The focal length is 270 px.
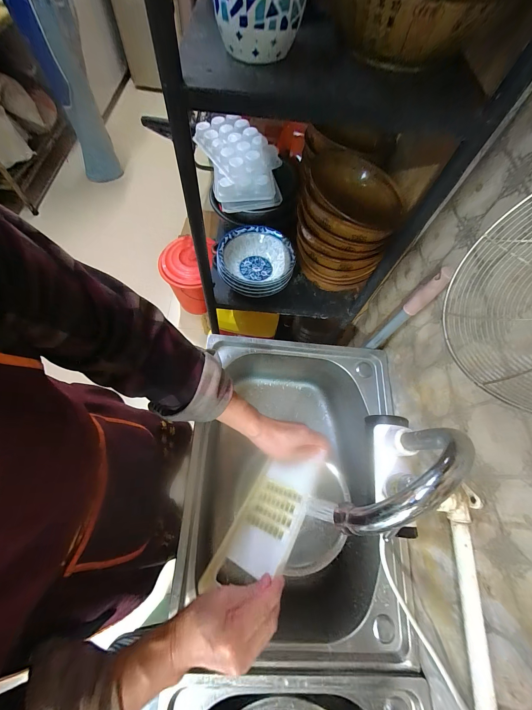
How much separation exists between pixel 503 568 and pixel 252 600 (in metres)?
0.290

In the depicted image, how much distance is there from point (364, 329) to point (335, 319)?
5.21 inches

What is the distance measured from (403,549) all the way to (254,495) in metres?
0.290

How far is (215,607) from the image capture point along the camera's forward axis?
0.298 m

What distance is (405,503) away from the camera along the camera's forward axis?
0.699ft

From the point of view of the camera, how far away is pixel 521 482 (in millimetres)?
299

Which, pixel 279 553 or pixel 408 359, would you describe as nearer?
pixel 279 553

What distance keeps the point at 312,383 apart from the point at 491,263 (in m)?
0.515

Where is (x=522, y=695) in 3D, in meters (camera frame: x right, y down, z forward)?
(0.268, 0.358, 0.289)

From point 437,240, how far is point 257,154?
41.9 centimetres

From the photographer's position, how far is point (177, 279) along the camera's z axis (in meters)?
1.343

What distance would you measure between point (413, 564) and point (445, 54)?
729mm

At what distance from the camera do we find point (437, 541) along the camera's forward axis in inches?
16.12

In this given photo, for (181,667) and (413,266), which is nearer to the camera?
(181,667)

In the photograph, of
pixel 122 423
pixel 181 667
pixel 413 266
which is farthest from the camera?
pixel 413 266

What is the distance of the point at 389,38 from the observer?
30.5 cm

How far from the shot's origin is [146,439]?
481 mm

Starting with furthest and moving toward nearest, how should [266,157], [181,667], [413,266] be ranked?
[266,157] > [413,266] > [181,667]

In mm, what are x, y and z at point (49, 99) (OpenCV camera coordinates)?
(-1508, -1764, 1786)

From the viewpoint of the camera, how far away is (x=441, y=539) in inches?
15.87

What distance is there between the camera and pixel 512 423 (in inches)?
12.27

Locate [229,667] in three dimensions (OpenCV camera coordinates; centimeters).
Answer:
(-3.9, 32.0, 26.6)
